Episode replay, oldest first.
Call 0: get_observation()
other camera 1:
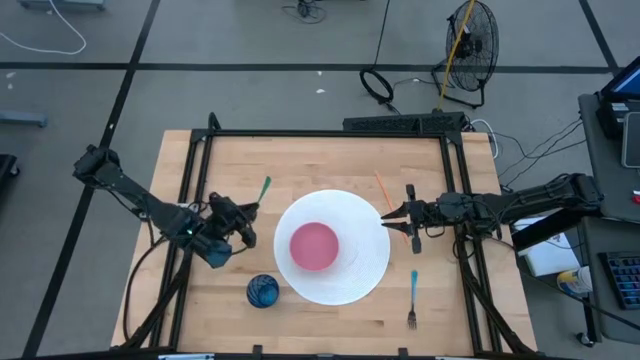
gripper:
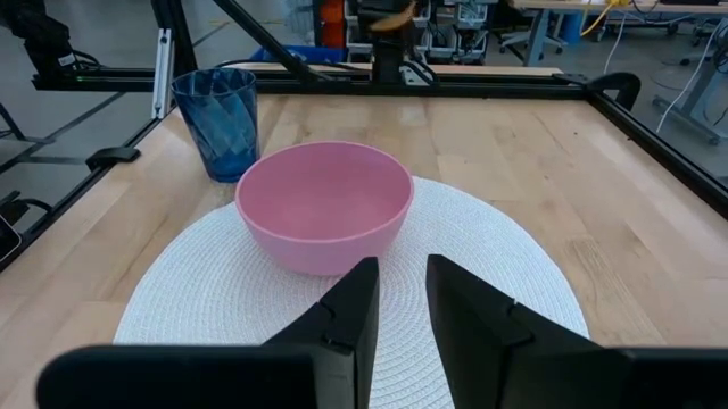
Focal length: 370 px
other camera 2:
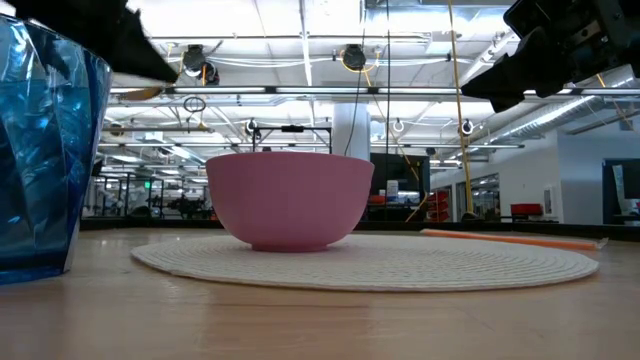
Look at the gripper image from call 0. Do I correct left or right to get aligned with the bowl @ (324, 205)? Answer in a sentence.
In the photo, the bowl @ (324, 205) is found to the left of the gripper.
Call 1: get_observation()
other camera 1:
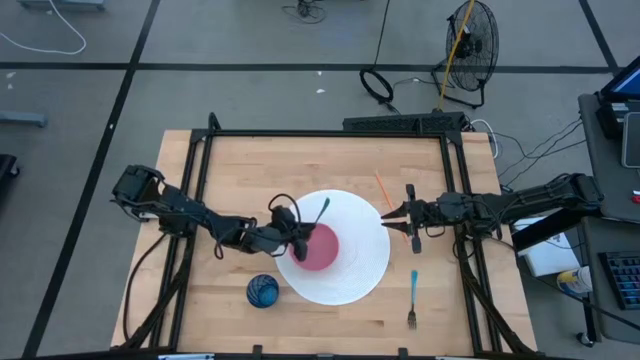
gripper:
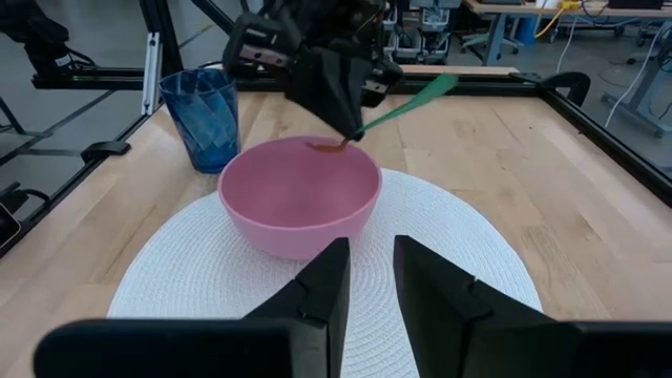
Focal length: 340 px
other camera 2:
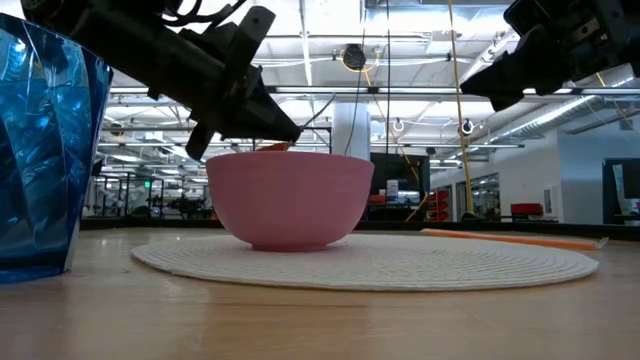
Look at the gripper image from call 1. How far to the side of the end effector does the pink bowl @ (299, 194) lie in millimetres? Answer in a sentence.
The lateral shift required before the jaws line up with the pink bowl @ (299, 194) is 54mm to the left.
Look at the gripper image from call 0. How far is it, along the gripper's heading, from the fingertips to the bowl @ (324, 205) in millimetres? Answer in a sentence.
Moving straight along its axis, the tool tip reaches the level of the bowl @ (324, 205) after 268mm.
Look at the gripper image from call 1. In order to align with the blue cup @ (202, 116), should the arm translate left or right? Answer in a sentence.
The blue cup @ (202, 116) lies to the gripper's left.
